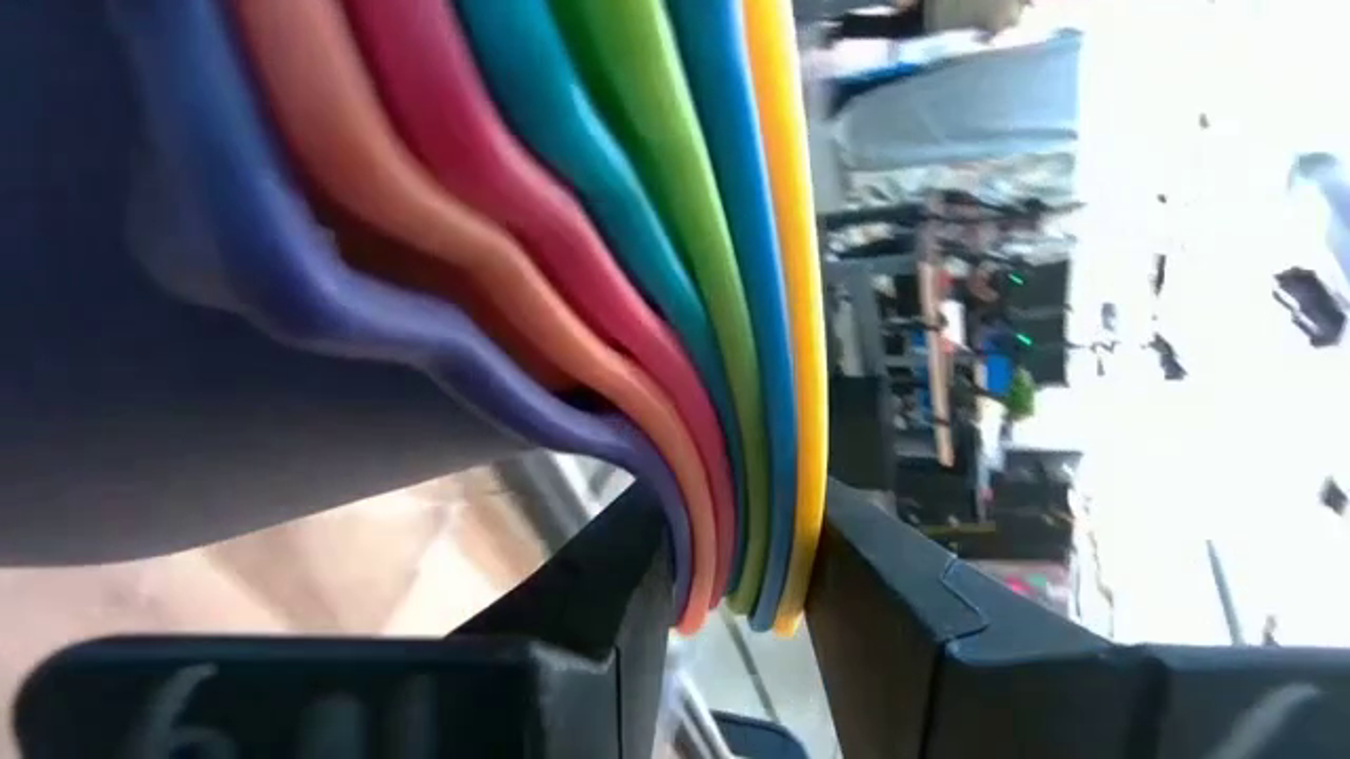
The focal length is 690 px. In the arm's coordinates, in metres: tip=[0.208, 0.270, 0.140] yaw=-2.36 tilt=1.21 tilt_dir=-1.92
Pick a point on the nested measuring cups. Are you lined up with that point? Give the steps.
Nested measuring cups: pixel (631, 275)
Where the gripper would land, going straight down: (148, 479)
Error right in the picture ≈ -0.046 m, after correcting for the viewing angle (in raw pixels, the point is right of the landing spot)
Error up in the picture ≈ 0.027 m
Picture right, in the arm's axes = (cos(yaw), sin(yaw)) = (cos(-2.36), sin(-2.36)) = (-0.710, -0.704)
Picture up, in the arm's axes = (-sin(yaw), cos(yaw)) = (0.704, -0.710)
Move = error right × picture right + error up × picture up = -0.046 × (-0.710, -0.704) + 0.027 × (0.704, -0.710) = (0.052, 0.013) m
New position = tip + move = (0.208, 0.270) + (0.052, 0.013) = (0.260, 0.283) m
Length of the move = √(0.052² + 0.013²) = 0.054 m
Lined up (within 0.02 m)? 0.054 ≥ 0.02, so no
